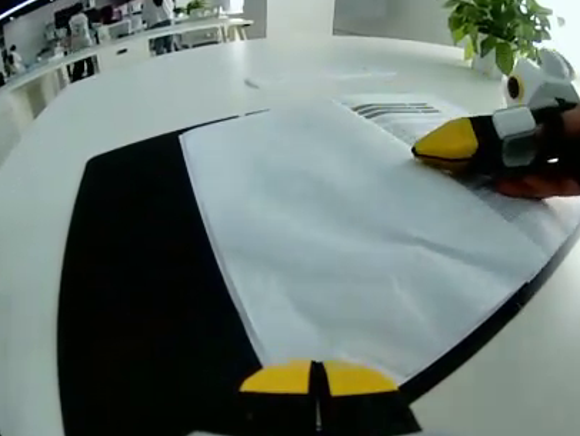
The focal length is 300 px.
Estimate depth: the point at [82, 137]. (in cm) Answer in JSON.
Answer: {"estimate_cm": 33.4}
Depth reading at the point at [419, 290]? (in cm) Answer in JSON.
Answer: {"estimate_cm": 14.7}
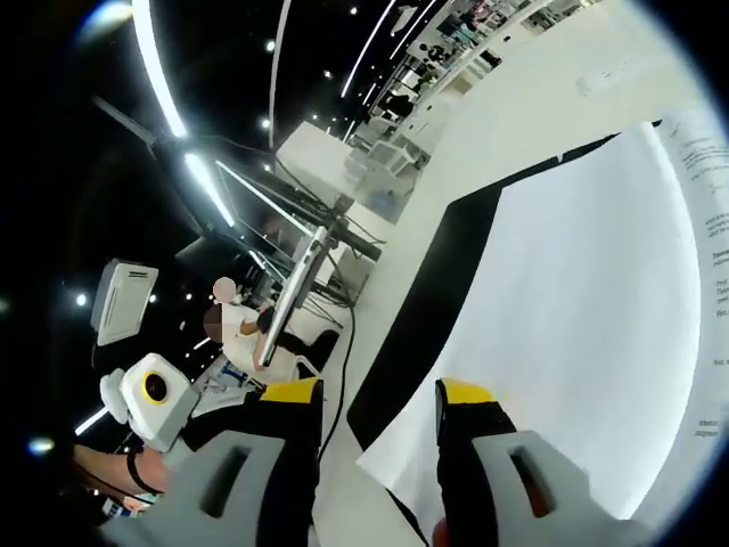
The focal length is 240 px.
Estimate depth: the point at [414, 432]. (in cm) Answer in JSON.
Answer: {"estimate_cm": 15.6}
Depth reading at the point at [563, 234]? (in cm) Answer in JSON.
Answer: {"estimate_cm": 12.5}
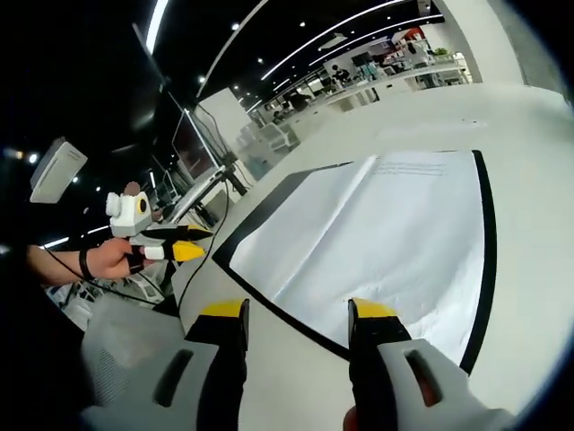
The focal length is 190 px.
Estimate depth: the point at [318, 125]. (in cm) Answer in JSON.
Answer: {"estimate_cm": 245.1}
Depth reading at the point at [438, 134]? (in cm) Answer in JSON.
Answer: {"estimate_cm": 27.4}
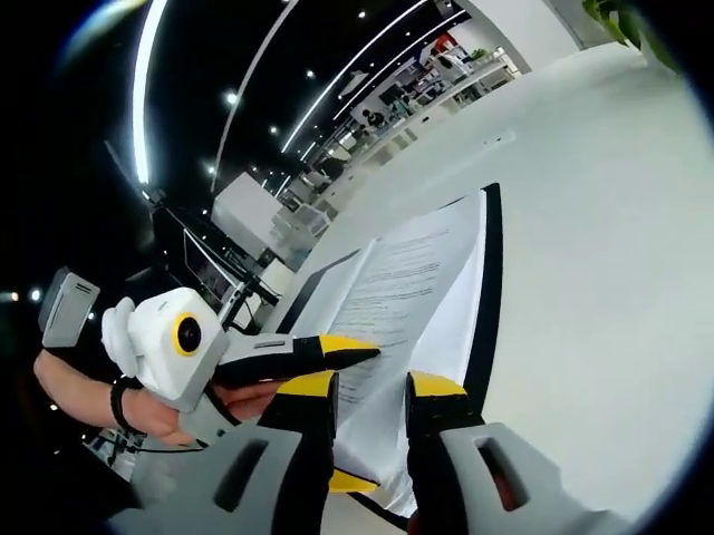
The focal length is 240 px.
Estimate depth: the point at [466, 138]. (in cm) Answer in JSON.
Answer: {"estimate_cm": 41.5}
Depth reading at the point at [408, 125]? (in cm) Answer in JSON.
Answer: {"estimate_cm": 197.7}
